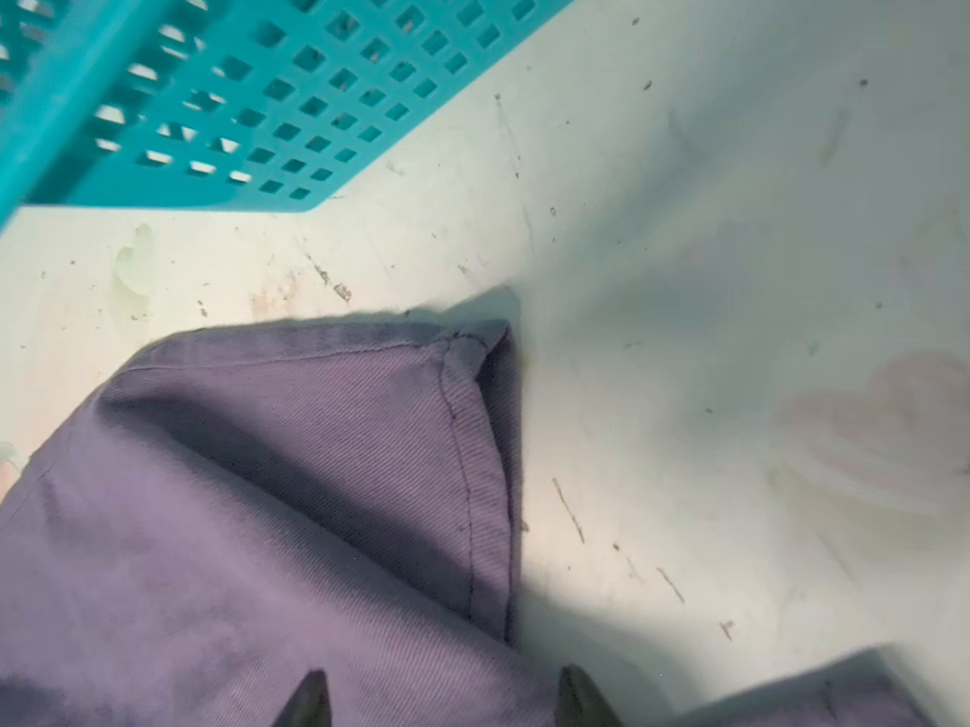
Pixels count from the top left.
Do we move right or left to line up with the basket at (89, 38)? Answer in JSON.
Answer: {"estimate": "left"}
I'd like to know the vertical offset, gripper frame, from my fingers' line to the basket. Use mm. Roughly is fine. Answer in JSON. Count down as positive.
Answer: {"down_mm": -99}
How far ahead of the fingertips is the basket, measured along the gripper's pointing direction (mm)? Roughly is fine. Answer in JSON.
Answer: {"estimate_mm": 34}
